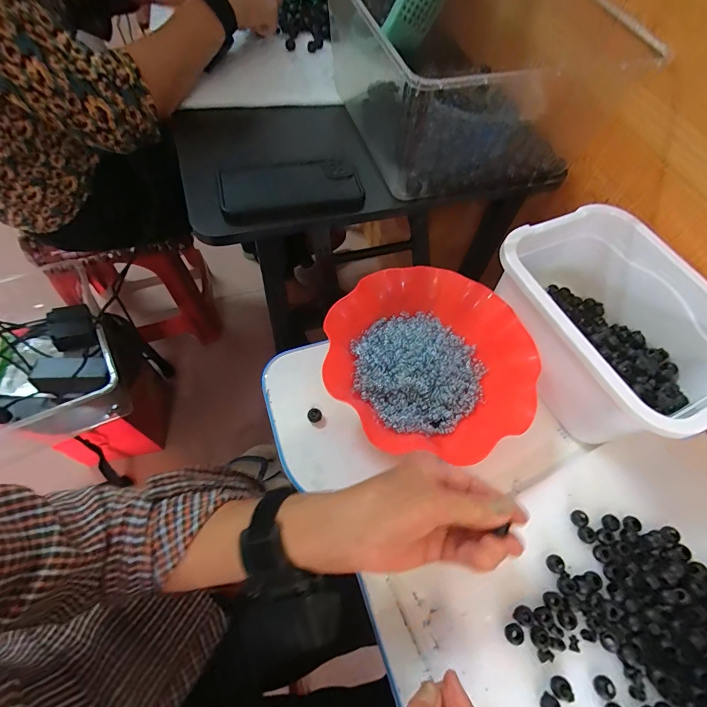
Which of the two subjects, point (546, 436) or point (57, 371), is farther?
point (57, 371)

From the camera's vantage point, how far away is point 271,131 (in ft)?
1.682

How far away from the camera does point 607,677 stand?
0.320m

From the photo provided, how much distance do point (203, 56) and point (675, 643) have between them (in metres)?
0.828

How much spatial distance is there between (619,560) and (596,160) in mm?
477

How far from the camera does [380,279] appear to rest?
46.2 centimetres

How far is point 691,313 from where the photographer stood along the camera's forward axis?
423mm

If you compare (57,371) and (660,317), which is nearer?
(660,317)

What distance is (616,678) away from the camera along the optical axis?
0.320 meters

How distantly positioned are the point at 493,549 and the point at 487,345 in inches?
9.69

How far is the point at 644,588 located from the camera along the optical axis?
13.53 inches

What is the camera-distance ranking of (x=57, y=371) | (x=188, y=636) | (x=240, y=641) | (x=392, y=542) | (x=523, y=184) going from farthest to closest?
1. (x=57, y=371)
2. (x=523, y=184)
3. (x=240, y=641)
4. (x=188, y=636)
5. (x=392, y=542)

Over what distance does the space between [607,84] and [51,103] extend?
2.119 ft

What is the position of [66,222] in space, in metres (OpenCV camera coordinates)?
(-0.507, -0.232, 0.672)

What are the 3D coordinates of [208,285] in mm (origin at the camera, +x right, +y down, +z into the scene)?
(-497, -233, 1305)

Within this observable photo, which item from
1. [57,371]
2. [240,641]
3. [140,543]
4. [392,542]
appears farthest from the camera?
[57,371]

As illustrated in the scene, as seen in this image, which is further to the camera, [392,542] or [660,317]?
[660,317]

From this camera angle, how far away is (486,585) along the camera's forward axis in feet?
1.137

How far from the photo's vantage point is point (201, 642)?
0.385 m

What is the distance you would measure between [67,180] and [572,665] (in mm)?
903

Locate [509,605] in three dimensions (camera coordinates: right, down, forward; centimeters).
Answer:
(14.0, 22.6, 34.2)

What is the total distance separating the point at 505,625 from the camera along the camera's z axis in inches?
13.16

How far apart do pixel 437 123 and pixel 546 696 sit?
619 millimetres
